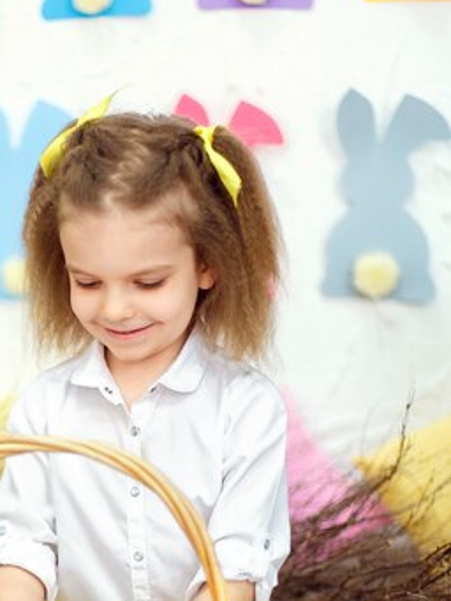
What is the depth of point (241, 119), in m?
2.377
